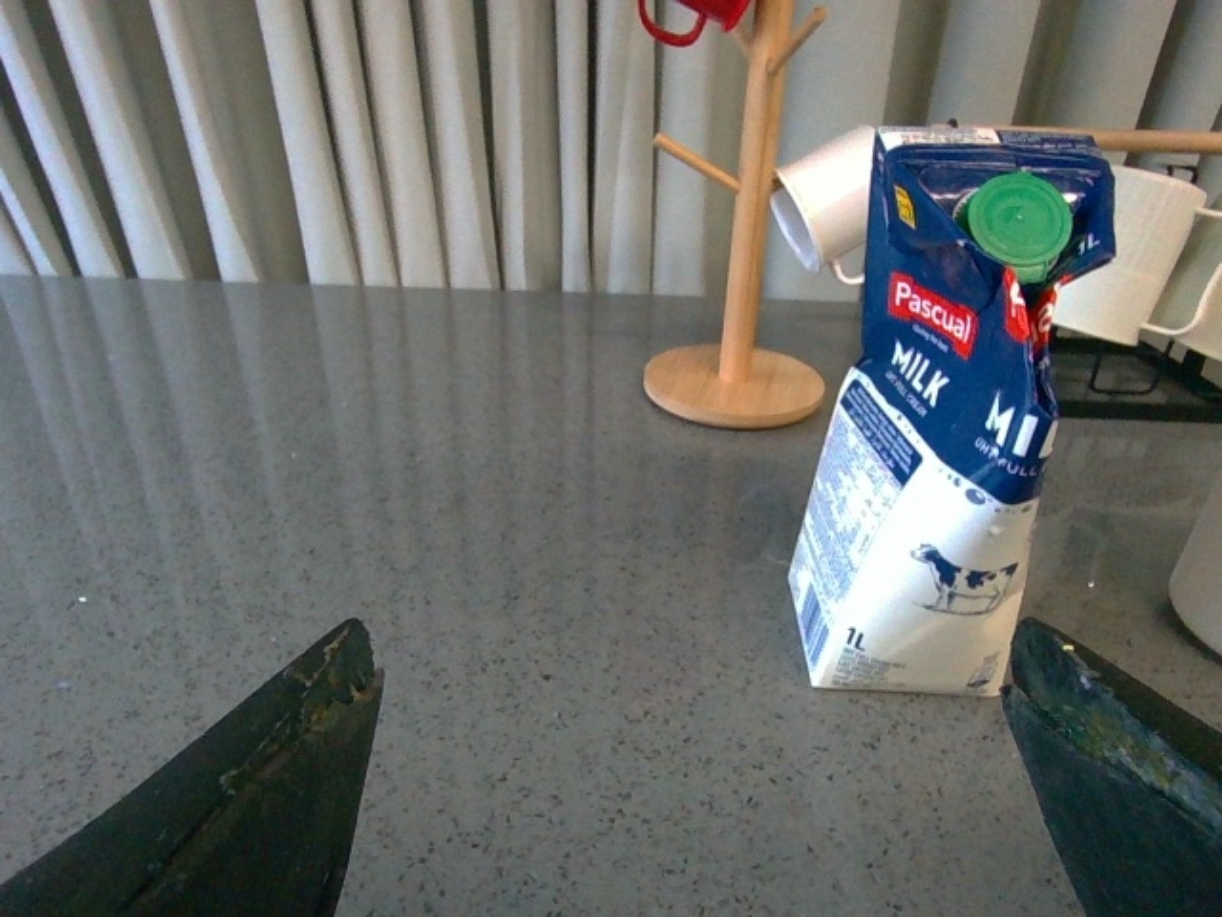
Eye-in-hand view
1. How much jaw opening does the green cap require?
30 mm
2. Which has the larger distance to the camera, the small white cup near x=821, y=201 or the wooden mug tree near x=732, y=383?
the wooden mug tree
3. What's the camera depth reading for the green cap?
219 mm
